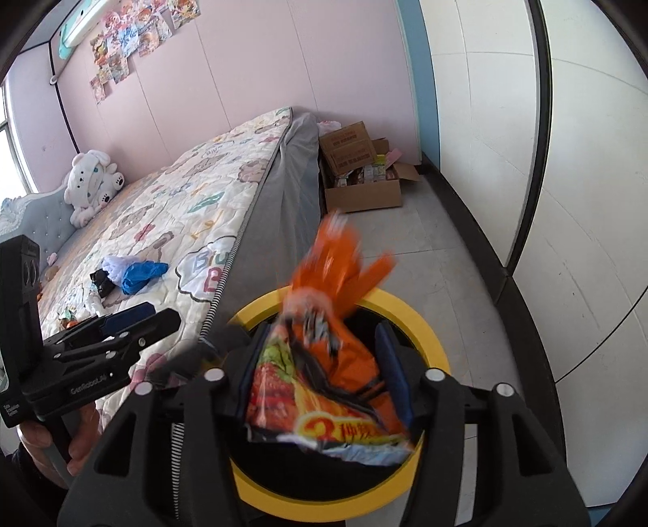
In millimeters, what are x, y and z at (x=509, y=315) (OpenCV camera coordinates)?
(601, 170, 640)

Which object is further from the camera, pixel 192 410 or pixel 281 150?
pixel 281 150

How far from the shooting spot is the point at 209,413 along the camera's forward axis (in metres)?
0.055

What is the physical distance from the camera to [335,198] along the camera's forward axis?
137.5 centimetres

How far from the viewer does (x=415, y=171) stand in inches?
56.81

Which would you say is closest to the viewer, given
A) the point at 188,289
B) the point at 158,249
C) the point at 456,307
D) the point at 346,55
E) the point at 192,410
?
the point at 192,410

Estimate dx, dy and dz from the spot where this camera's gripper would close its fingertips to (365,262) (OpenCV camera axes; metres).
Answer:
(0.180, -0.041, 0.986)

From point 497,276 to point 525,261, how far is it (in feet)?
0.636

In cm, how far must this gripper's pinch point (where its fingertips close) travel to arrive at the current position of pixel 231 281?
26.3

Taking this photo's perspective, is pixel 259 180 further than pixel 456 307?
No

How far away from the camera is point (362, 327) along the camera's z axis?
30.9 cm

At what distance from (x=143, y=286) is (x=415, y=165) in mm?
1689

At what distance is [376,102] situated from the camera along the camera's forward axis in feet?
4.216

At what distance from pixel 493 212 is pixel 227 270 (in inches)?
31.82

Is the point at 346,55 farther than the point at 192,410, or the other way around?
the point at 346,55

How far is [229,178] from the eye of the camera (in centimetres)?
64.1

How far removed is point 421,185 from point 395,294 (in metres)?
0.893

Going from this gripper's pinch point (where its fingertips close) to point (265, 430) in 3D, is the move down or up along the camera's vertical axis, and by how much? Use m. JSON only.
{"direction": "down", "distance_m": 0.017}

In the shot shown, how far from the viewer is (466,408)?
0.200 feet

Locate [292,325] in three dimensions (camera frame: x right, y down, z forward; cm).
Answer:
(-1.5, 2.8, 10.8)

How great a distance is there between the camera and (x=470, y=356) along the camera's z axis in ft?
2.220

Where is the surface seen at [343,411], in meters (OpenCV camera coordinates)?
(0.006, 0.054, 0.079)

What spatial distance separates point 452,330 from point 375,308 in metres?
0.645

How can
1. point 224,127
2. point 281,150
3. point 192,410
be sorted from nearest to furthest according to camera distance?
1. point 192,410
2. point 281,150
3. point 224,127

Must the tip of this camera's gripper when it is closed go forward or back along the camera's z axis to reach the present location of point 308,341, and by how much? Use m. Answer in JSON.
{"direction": "back", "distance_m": 0.026}

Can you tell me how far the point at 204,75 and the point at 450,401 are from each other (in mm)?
1878

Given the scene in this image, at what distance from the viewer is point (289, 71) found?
1.169m
